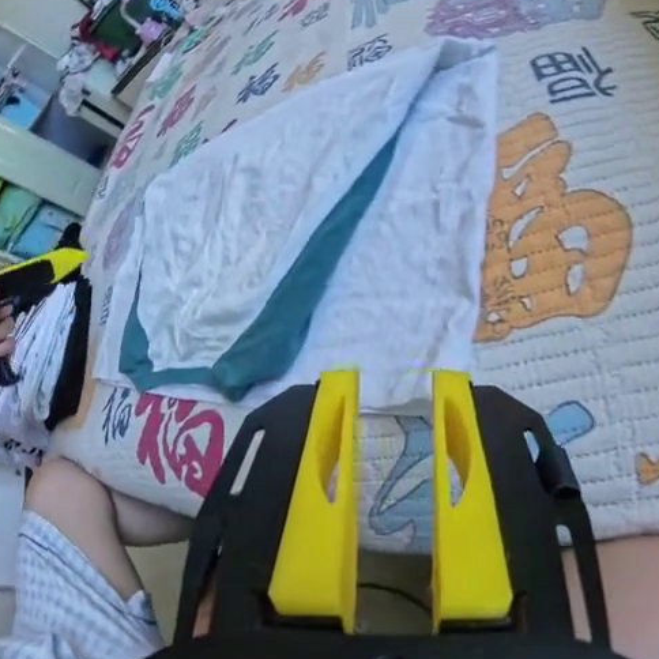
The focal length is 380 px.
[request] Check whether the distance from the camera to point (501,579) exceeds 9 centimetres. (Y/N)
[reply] N
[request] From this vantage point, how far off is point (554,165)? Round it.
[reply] approx. 19 centimetres
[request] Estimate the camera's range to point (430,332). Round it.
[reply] approx. 21 centimetres
